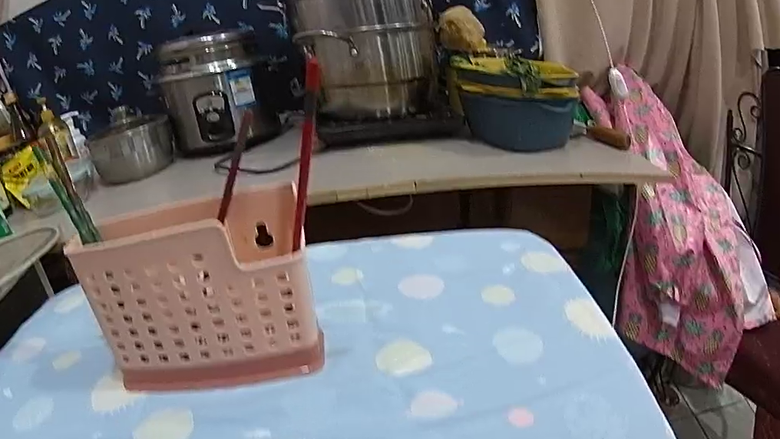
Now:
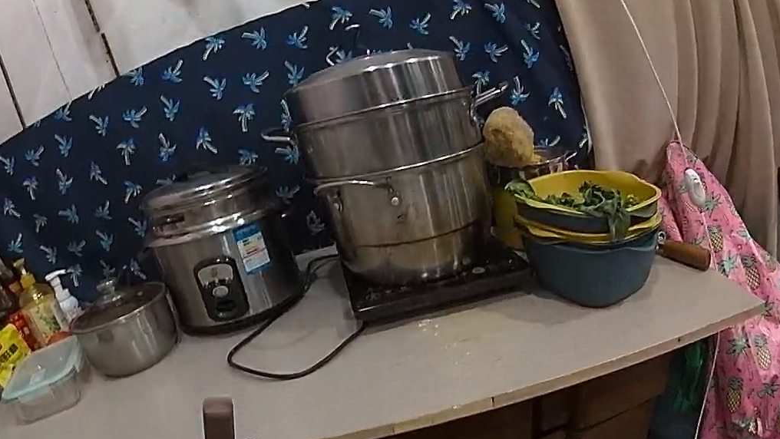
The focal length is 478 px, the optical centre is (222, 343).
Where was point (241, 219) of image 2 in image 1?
[234, 64]
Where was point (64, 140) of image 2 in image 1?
[89, 5]
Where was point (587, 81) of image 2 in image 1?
[543, 1]
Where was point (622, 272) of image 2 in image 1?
[535, 124]
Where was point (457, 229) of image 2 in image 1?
[405, 80]
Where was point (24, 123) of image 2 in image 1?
out of view
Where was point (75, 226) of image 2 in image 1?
[90, 78]
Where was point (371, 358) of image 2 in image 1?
[327, 164]
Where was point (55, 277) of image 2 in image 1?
[69, 117]
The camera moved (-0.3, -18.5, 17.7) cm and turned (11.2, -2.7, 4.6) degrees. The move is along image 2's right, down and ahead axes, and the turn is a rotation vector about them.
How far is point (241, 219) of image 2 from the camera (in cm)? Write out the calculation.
Same point in image 1: (234, 64)
Lens distortion: too large to triangulate
Depth by eye ≈ 74.0 cm
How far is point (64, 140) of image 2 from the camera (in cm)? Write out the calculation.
Same point in image 1: (89, 5)
Lens distortion: too large to triangulate
Depth by eye ≈ 96.4 cm
